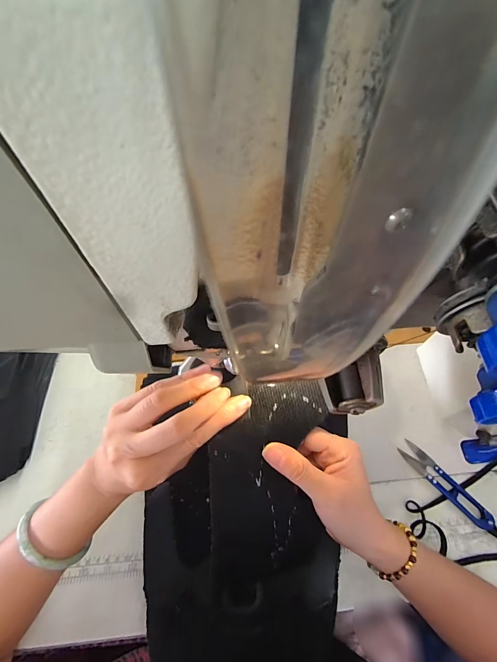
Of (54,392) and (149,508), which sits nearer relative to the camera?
(149,508)

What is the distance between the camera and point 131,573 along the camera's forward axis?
329mm

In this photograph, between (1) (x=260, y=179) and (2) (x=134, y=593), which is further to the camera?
(2) (x=134, y=593)

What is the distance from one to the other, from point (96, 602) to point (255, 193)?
0.428 metres

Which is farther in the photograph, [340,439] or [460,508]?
[460,508]

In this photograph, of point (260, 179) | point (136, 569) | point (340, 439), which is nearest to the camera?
point (260, 179)

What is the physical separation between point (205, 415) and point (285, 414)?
6.1 cm

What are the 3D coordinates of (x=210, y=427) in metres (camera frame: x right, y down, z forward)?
(-0.025, 0.067, 0.216)

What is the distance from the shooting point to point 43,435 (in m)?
0.429

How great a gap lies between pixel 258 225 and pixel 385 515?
1.310 feet

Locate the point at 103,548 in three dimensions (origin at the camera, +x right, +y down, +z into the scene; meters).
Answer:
(-0.159, 0.241, 0.345)

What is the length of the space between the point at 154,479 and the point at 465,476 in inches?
15.01

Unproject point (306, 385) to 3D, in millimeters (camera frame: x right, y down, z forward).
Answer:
(45, 42, 237)

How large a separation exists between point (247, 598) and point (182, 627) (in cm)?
6.5

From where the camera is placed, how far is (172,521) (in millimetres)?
339

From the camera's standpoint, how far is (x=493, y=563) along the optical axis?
322 millimetres

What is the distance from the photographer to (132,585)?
0.323 m

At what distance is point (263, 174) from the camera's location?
0.066m

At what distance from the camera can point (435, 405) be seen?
40.5 centimetres

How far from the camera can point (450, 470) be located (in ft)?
1.235

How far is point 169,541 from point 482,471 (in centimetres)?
38.3

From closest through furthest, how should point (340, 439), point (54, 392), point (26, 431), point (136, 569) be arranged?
point (340, 439) < point (136, 569) < point (26, 431) < point (54, 392)

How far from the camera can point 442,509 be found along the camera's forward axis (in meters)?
0.354
